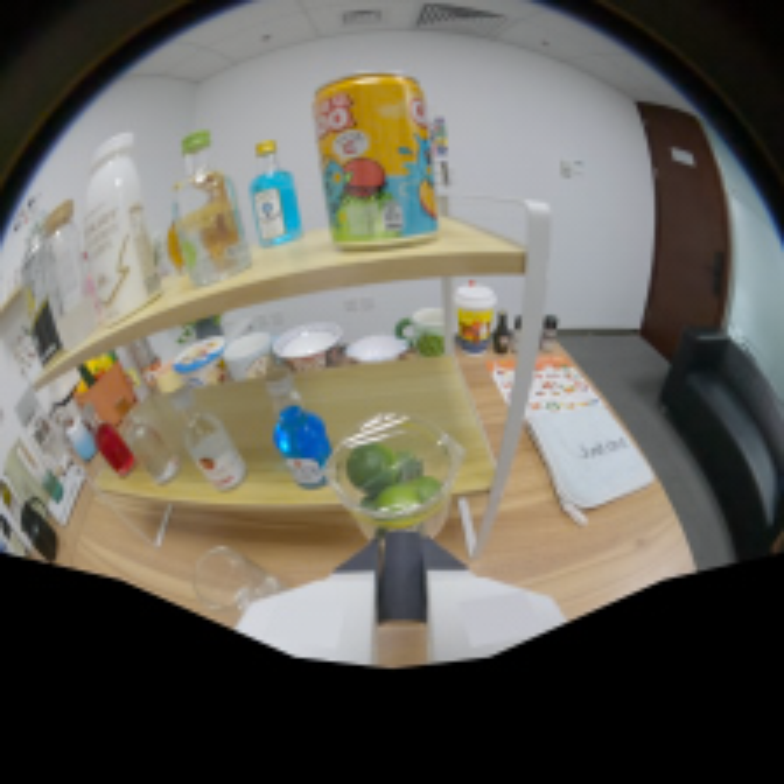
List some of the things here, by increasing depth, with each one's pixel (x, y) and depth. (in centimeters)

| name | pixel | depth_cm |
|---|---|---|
| clear glass bottle | [211, 239] | 12.2 |
| blue liquid bottle | [274, 194] | 18.6 |
| clear glass bottle | [204, 435] | 20.3 |
| blue liquid bottle | [299, 435] | 20.5 |
| clear glass bottle | [152, 453] | 22.0 |
| clear drinking glass | [225, 579] | 22.4 |
| white bowl | [302, 348] | 64.3 |
| white bowl | [372, 348] | 65.8 |

